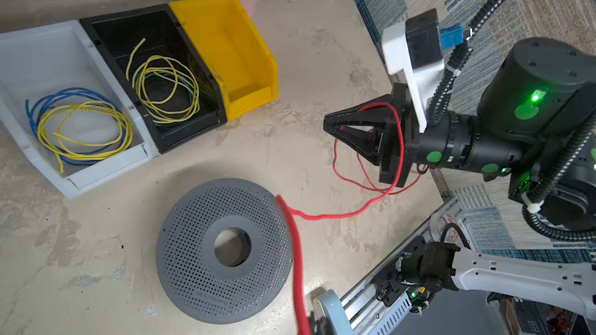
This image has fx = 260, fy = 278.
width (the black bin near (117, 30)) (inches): 4.7
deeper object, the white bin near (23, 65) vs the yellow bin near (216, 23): yellow bin
